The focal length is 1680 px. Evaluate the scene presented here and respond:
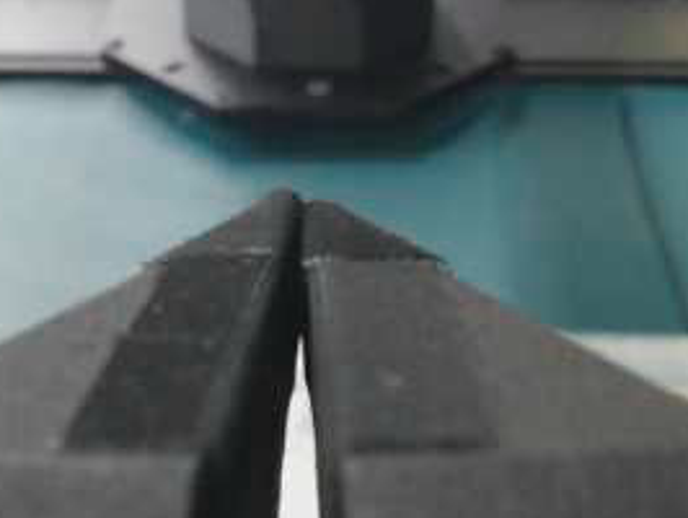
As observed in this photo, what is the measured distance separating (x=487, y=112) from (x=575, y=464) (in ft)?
2.27

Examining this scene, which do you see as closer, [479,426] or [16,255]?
[479,426]

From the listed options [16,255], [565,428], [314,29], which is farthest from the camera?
[314,29]

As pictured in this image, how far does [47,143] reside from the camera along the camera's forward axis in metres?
0.74

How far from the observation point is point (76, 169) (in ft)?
2.37

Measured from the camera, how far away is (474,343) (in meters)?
0.11

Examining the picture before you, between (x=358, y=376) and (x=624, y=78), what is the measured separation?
716 millimetres

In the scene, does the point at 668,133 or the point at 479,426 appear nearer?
the point at 479,426

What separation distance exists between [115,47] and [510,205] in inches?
8.30

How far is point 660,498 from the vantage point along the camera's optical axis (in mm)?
82

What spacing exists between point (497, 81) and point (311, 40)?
0.315ft

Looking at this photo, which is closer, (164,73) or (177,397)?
(177,397)

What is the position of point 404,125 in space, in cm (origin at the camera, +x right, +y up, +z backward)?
(2.8, 6.0, -75.9)

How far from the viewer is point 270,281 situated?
0.410 feet

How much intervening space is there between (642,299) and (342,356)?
1.831 feet

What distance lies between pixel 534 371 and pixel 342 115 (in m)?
0.65

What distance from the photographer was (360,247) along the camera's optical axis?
13.6 centimetres

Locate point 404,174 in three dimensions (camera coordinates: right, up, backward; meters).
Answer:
(0.026, 0.036, -0.725)

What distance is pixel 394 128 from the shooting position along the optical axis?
75.7cm

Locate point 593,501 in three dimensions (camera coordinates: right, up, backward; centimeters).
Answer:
(1.2, -1.2, -8.2)

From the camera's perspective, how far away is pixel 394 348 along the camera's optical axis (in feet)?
0.35

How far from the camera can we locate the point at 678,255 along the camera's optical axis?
678 millimetres

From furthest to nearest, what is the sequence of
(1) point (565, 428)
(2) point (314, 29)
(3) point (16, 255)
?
(2) point (314, 29) > (3) point (16, 255) > (1) point (565, 428)
